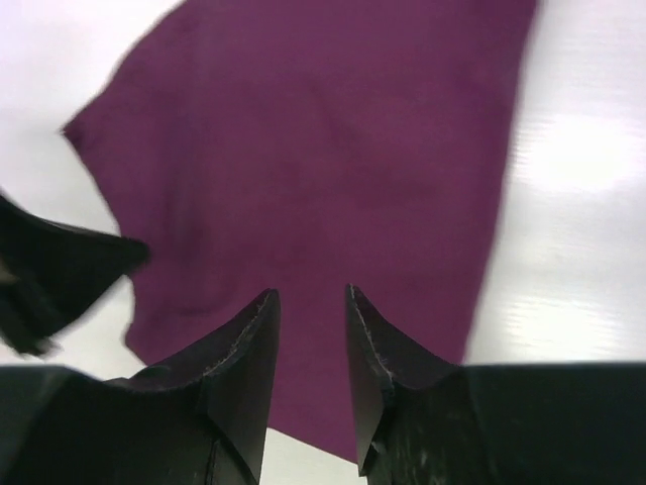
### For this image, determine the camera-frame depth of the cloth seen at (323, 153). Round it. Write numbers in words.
twenty-seven centimetres

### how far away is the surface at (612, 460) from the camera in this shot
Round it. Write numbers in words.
three centimetres

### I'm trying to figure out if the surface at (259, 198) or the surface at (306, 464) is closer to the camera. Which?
the surface at (259, 198)

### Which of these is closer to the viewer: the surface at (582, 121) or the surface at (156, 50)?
the surface at (582, 121)

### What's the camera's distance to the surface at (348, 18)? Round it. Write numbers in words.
twenty-six centimetres

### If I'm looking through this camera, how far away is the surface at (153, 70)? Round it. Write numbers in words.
thirty centimetres

